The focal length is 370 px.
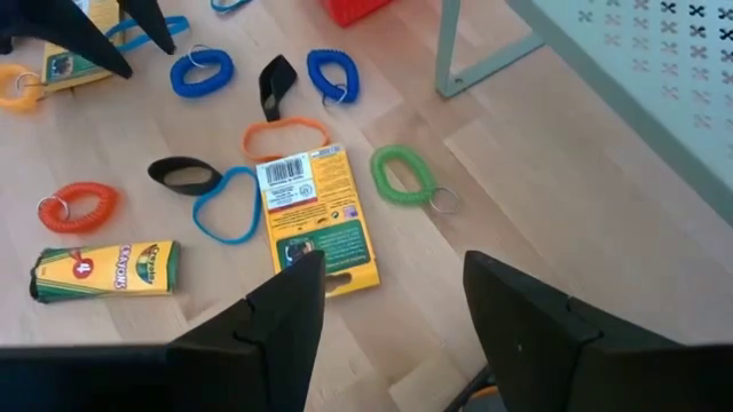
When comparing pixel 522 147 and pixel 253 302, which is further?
pixel 522 147

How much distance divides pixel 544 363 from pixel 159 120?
34.7 centimetres

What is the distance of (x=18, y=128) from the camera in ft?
1.084

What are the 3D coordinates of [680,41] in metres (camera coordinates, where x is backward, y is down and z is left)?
(-0.154, -0.068, -0.132)

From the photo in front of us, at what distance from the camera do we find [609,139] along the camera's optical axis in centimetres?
28.9

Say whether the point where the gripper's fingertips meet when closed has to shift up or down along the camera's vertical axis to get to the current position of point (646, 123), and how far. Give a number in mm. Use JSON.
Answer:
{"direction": "up", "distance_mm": 51}

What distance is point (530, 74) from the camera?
313mm

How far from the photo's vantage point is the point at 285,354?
66 millimetres

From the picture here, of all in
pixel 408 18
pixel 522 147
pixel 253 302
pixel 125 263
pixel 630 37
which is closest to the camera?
pixel 253 302

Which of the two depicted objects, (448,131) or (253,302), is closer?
(253,302)

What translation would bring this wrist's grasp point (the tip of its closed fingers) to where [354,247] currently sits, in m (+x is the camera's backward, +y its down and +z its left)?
(-0.153, 0.012, 0.018)

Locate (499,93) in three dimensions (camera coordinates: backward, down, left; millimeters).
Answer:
(-309, -93, -112)

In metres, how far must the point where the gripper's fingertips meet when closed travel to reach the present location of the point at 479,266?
0.023

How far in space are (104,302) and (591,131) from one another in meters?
0.395

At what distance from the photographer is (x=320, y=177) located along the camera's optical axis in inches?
11.10

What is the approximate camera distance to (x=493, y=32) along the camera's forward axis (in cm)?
33.0

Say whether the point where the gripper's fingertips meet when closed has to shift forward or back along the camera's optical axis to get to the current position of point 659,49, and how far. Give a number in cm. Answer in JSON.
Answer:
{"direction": "forward", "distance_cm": 4.5}

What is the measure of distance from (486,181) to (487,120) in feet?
0.176

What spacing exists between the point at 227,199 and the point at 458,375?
0.212 meters

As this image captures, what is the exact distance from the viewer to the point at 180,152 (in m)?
0.311

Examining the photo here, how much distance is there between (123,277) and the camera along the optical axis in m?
0.262

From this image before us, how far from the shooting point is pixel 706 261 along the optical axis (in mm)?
254

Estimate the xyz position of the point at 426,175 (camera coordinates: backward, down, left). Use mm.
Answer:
(-284, -22, -47)

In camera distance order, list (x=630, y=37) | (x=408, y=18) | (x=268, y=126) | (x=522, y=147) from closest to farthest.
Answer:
(x=630, y=37) → (x=522, y=147) → (x=268, y=126) → (x=408, y=18)

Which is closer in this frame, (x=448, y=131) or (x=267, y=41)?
(x=448, y=131)

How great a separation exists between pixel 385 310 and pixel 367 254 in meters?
0.041

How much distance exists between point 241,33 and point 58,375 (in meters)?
0.372
